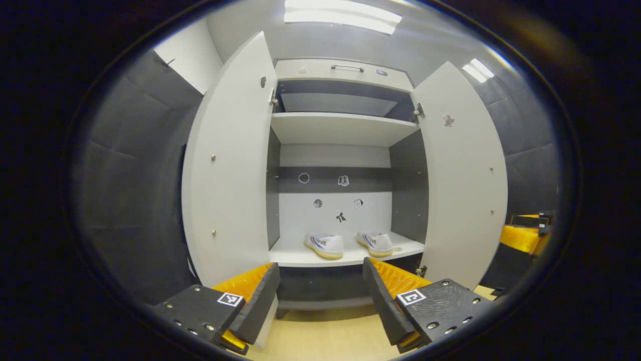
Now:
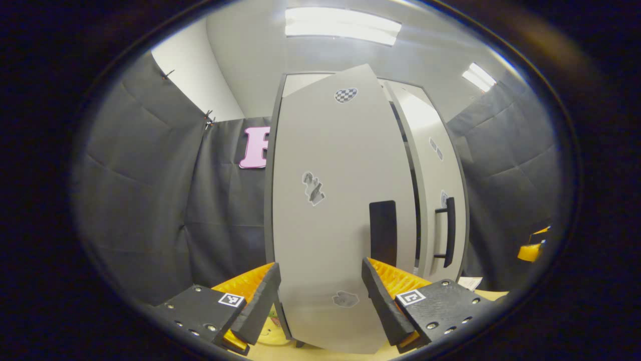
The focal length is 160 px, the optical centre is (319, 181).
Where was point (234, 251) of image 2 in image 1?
hidden
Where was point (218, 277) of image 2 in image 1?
hidden
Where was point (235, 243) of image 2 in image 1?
hidden
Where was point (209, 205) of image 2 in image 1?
hidden
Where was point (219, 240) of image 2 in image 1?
hidden
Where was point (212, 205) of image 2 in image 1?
hidden
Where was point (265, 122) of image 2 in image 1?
hidden
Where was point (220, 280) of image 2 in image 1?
hidden
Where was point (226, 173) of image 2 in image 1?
hidden
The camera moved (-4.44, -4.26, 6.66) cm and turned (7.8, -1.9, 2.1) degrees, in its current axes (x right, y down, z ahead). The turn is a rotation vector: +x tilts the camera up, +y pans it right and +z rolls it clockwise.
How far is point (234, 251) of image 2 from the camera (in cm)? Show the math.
Match in image 1: hidden, so can't triangulate
Depth ~ 75.0 cm
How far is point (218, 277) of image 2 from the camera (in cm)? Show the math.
Match in image 1: hidden, so can't triangulate
Depth ~ 65.9 cm
